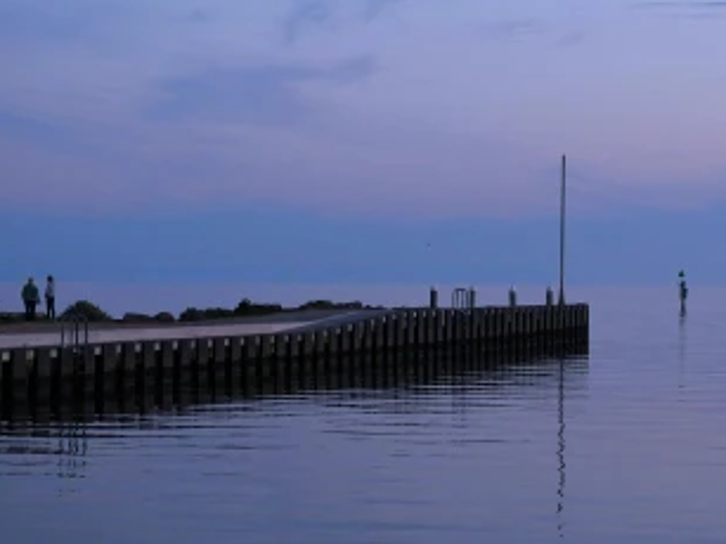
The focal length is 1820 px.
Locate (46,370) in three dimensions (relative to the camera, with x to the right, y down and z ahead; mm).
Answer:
(-7425, 2296, 43695)

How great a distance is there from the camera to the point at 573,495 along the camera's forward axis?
2465cm

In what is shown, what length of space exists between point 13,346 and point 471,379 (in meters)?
16.6

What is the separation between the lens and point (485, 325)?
2984 inches

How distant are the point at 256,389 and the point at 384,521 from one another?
87.4 ft

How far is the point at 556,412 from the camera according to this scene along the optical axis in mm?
40441

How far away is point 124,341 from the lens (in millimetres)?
47552

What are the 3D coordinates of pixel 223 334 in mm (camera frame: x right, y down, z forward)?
(-4043, 1820, 53691)

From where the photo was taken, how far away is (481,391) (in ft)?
160

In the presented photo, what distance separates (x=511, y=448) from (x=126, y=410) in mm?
11777

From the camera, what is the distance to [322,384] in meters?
50.6

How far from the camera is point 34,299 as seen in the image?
61621mm

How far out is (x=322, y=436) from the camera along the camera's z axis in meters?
33.9

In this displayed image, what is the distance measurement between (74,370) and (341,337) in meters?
17.5

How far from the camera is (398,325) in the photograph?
66.1 m

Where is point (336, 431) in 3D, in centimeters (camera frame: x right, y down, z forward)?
(-48, 305, 3506)

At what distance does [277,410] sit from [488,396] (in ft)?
25.0

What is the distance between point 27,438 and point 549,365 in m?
32.4
